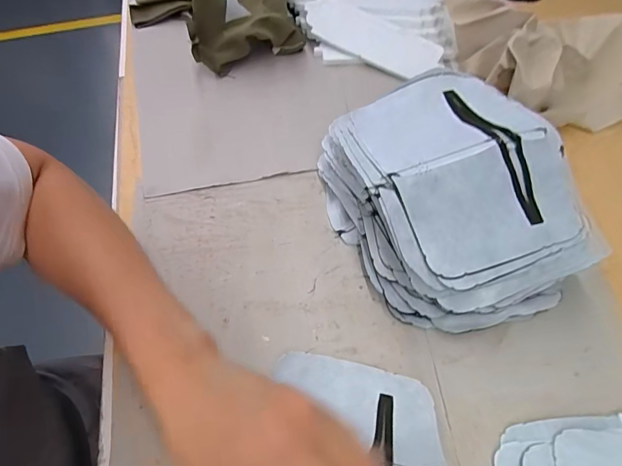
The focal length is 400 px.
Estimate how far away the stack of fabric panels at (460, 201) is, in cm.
36.6
